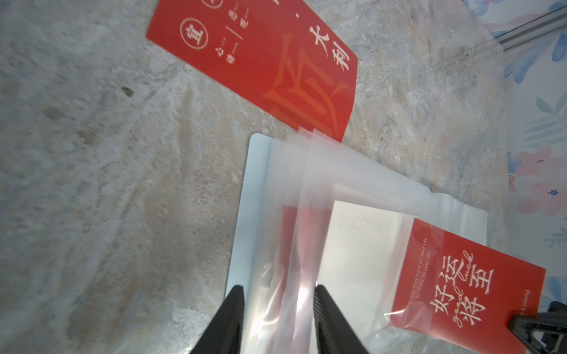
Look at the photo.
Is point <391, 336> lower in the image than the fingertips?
Yes.

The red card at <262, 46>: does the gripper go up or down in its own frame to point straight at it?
Up.

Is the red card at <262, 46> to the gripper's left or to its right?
Left.

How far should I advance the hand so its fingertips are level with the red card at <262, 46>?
About 89 millimetres.

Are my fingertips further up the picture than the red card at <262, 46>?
No.

